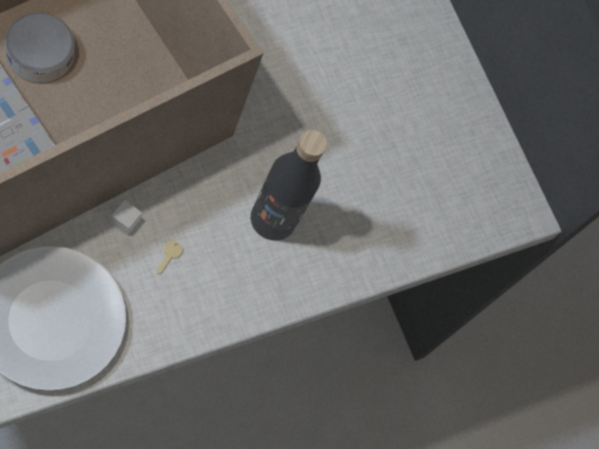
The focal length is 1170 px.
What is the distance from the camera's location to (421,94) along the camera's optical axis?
158.7cm

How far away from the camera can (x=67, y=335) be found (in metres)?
1.367

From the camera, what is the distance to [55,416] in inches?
78.37

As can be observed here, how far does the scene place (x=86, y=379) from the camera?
1338 millimetres

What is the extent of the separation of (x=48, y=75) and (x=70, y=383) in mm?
392

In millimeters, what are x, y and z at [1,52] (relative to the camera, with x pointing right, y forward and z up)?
(-378, 1478, 219)

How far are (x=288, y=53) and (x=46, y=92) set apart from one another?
0.325 meters

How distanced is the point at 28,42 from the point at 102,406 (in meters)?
0.780

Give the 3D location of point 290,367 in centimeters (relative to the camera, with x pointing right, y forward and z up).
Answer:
(-1.7, 210.8, -25.7)

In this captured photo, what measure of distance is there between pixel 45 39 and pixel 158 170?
218 millimetres

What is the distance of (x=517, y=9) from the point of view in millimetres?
1498

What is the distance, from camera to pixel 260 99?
1534mm

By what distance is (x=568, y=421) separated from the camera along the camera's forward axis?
7.161 feet

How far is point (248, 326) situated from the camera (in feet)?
4.663

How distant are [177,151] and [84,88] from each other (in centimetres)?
15.9

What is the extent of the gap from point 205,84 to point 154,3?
0.255 metres

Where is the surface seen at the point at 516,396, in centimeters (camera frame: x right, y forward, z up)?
(40.1, 217.9, -31.9)

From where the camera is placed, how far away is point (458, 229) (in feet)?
5.009
